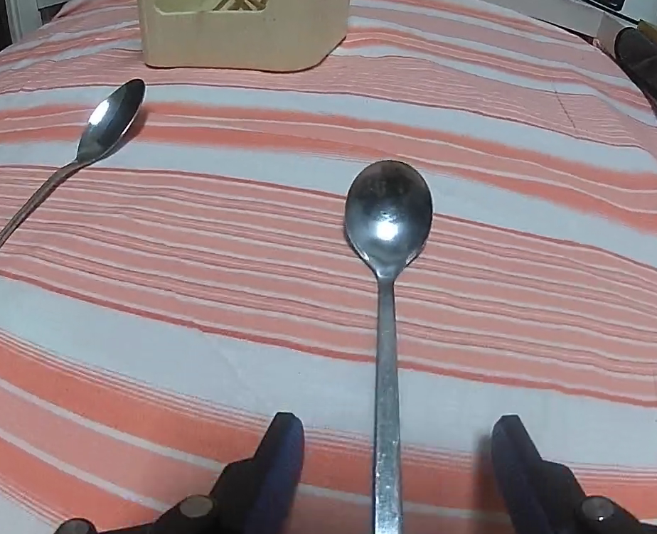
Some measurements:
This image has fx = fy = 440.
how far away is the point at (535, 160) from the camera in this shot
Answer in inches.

The point at (535, 160) sits about 9.1 inches away.

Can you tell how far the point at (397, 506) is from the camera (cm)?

Close to 10.8 centimetres.

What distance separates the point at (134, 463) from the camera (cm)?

Around 11.6 centimetres.

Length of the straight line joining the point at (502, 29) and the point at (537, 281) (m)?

I'd say 0.423 metres.

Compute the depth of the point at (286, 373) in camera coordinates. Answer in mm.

Around 140 millimetres.

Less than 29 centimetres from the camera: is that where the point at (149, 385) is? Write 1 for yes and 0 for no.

1

